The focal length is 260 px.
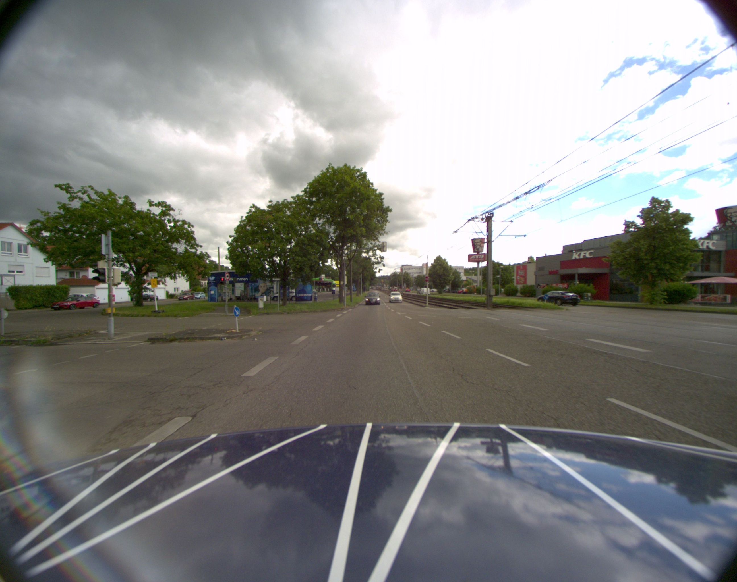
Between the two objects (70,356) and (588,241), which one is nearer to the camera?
(70,356)

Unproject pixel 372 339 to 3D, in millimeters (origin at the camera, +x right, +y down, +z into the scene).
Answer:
(102, 1589, 9026)

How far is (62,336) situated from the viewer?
10693 millimetres

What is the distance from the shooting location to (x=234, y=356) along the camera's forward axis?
733cm

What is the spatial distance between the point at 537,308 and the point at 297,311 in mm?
18770

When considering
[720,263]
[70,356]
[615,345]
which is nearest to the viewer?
[615,345]

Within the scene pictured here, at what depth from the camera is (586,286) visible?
3424 centimetres

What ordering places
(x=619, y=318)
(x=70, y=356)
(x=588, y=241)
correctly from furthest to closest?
(x=588, y=241) > (x=619, y=318) > (x=70, y=356)

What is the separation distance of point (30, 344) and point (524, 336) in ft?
57.0

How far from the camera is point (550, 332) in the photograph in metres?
9.28

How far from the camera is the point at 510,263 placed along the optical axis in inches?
2618

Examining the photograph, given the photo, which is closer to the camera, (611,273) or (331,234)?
(331,234)

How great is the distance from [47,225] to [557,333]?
101 ft

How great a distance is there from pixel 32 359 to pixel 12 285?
38.3 m

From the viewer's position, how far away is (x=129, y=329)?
13.4 metres

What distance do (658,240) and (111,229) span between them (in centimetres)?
4425

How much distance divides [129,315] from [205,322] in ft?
25.6

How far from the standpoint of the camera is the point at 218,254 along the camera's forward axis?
41.2 meters

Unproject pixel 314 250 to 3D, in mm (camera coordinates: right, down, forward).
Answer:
(-4447, -3524, 20856)

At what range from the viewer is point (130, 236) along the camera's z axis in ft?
67.1

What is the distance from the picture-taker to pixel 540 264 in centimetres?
4999

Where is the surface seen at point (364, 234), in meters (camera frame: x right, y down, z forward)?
(-0.51, -5.82, 25.57)

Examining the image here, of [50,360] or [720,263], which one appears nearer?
[50,360]
